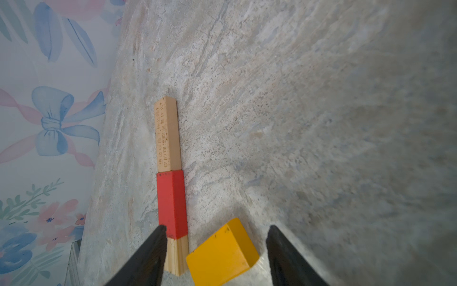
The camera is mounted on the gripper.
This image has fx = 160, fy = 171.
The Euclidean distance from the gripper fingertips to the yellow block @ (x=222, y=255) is 3.4 cm.
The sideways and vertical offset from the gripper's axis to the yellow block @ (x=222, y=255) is 0.3 cm right and 3.3 cm down.
